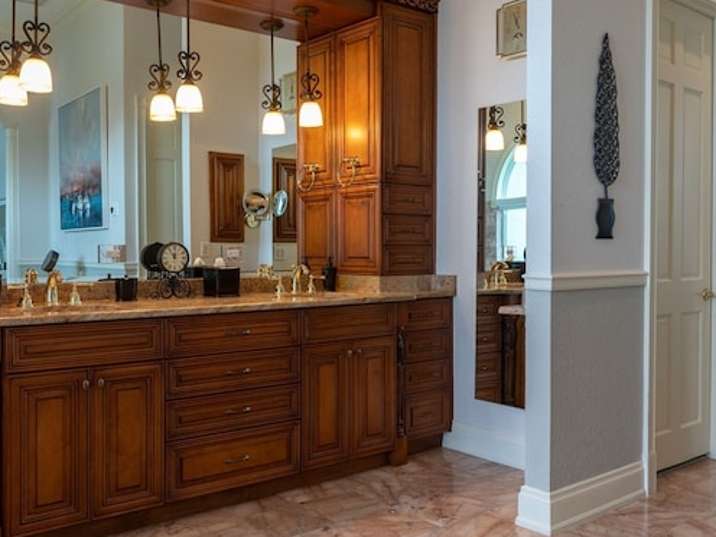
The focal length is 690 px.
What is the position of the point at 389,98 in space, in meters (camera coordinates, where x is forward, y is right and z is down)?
(3.76, 0.17, -0.93)

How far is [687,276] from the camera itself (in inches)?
144

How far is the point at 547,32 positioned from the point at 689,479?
2309mm

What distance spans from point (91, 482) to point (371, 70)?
247 cm

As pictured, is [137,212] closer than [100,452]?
No

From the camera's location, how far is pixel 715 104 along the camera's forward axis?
3804 mm

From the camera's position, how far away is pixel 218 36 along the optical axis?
3.79m

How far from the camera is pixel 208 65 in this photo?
3783 mm

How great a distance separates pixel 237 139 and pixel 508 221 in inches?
62.4

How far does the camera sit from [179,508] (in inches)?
117

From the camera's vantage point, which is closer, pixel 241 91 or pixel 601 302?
pixel 601 302

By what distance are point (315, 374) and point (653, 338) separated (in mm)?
1612

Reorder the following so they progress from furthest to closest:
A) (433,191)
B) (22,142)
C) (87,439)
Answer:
(433,191) → (22,142) → (87,439)

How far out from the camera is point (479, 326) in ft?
12.7

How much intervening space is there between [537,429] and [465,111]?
1.84 meters

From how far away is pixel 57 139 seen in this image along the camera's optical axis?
346 centimetres

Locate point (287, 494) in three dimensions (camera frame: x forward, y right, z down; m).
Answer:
(3.28, -0.33, 1.07)

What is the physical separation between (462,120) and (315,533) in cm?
232

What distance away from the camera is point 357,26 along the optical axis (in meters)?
3.81

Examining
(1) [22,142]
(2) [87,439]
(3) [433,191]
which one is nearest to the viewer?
(2) [87,439]

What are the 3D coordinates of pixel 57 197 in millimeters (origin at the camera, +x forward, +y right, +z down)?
(3426, -1510, -359)

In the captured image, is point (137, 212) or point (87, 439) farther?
point (137, 212)

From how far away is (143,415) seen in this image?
9.11 ft
